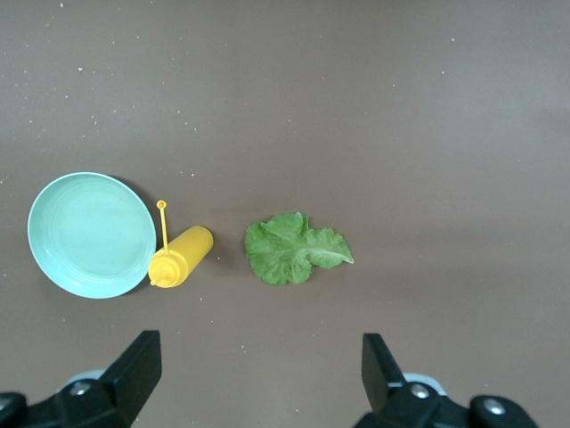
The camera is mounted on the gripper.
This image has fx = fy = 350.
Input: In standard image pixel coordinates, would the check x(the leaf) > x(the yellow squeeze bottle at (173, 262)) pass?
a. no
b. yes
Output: b.
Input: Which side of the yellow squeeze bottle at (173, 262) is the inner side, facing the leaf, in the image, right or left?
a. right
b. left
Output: a.
